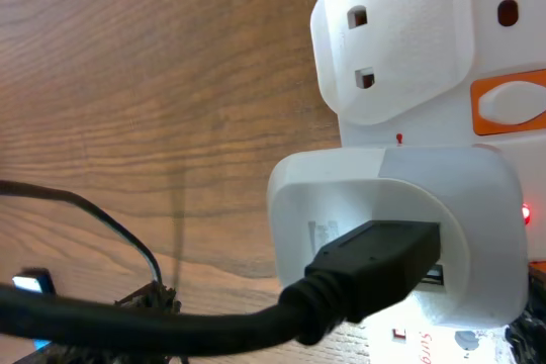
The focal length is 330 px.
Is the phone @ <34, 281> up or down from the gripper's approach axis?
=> Move down.
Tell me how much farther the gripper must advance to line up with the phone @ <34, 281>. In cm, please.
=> Close to 17.8 cm.
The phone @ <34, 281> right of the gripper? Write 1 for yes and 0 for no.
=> 0
